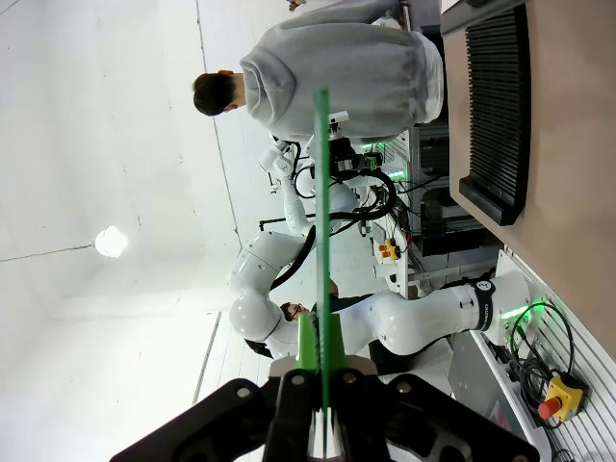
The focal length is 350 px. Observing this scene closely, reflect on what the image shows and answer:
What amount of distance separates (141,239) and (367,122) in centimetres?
518.3

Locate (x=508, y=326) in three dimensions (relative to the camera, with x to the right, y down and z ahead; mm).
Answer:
(481, 213, 719)

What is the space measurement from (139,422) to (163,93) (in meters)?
4.207

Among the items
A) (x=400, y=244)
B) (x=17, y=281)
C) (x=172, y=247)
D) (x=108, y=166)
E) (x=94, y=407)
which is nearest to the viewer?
(x=400, y=244)

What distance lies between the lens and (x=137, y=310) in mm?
4397

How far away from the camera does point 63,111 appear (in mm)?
4143

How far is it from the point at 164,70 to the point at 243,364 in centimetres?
401.2

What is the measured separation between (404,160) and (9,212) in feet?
16.917

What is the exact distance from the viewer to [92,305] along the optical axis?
4.487 m

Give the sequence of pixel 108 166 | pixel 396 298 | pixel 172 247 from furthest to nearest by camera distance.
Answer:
pixel 172 247 → pixel 108 166 → pixel 396 298

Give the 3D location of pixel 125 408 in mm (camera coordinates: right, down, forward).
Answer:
(-1925, 1790, 2977)

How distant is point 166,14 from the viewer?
3.789 m

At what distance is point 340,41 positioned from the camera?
108.4 centimetres

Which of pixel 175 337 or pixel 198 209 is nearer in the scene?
pixel 175 337

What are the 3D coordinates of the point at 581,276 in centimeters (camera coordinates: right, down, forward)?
(37.9, 5.3, 37.2)

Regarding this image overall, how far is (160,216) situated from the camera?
5250 mm

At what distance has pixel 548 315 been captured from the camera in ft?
2.103

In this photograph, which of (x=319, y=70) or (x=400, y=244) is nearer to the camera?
(x=319, y=70)

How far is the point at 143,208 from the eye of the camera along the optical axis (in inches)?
202.52

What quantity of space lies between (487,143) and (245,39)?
4555 mm

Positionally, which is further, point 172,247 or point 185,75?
point 172,247

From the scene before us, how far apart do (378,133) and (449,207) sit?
3.239 ft

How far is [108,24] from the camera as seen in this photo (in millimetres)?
3688
